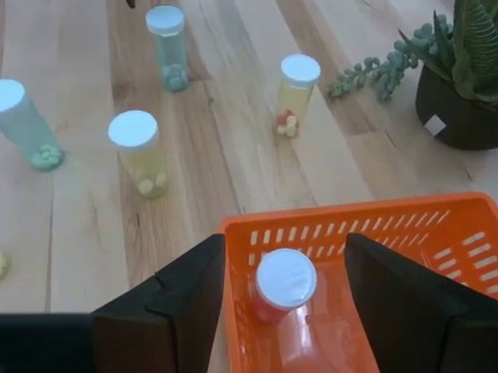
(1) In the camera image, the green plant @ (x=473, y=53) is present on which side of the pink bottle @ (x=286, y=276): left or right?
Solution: right
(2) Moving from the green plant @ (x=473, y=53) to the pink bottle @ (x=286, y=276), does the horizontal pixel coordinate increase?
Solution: no
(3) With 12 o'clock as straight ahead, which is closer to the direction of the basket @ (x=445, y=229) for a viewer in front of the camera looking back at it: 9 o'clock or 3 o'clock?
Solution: 9 o'clock
